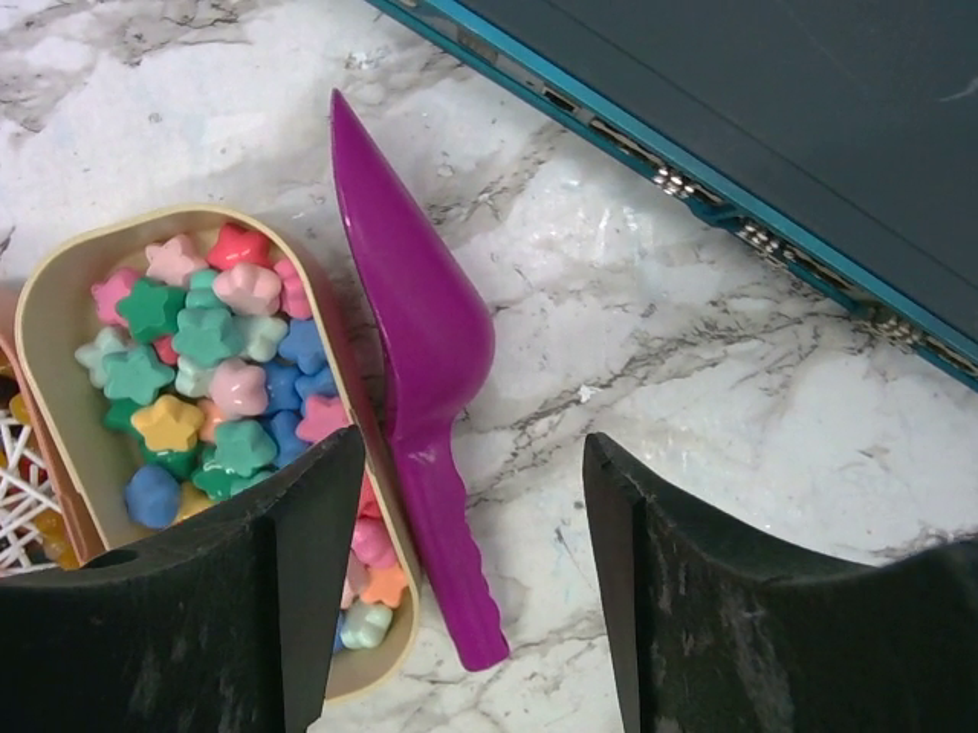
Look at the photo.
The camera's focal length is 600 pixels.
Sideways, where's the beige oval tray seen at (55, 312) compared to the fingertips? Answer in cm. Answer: Lining my fingers up with the beige oval tray seen at (55, 312) takes a sideways move of 15.1cm left.
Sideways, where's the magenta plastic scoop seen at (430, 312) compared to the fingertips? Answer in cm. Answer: Lining my fingers up with the magenta plastic scoop seen at (430, 312) takes a sideways move of 1.4cm left.
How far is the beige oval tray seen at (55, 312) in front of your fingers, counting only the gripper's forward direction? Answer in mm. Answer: Projected onto the approach axis, the distance from the fingertips to the beige oval tray seen at (55, 312) comes to 72mm.
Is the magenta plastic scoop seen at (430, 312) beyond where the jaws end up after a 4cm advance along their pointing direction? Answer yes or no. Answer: Yes.
